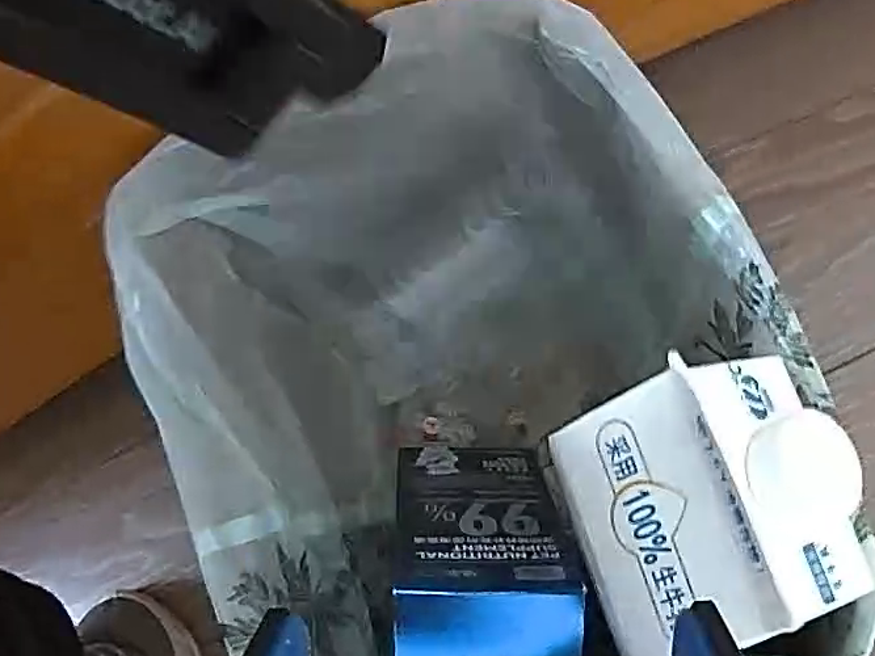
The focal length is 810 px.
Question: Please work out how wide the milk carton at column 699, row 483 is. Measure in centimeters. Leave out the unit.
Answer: 7.5

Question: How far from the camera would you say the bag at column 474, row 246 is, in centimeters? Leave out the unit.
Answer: 37.4

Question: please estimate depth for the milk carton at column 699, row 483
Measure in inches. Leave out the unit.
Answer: 7.5

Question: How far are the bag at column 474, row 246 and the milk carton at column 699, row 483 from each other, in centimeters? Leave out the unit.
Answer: 21.6

